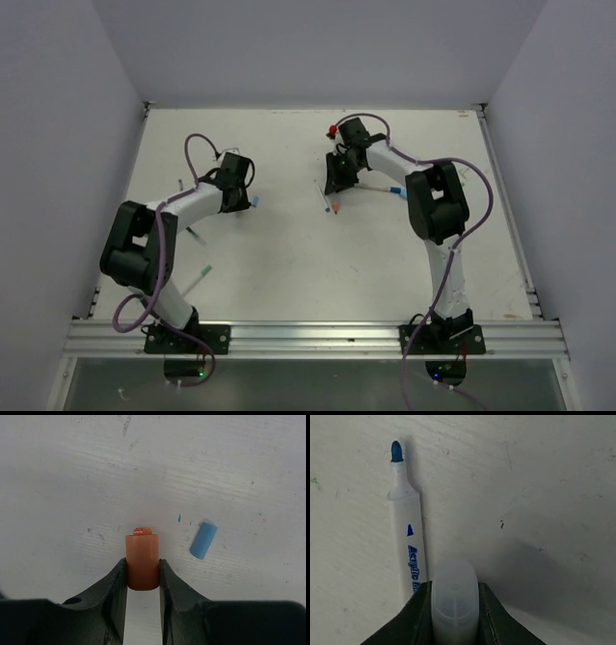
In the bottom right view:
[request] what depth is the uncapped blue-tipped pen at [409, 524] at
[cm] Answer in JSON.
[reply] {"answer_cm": 14.6}
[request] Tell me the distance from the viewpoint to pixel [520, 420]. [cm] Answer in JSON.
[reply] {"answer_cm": 11.6}
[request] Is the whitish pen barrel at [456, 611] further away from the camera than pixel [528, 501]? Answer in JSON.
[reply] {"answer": false}
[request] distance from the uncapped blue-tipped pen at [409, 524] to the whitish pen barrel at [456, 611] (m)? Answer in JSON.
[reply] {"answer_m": 0.051}
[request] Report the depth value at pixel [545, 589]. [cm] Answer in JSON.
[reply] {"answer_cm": 14.2}
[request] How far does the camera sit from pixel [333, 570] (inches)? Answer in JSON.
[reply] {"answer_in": 7.3}
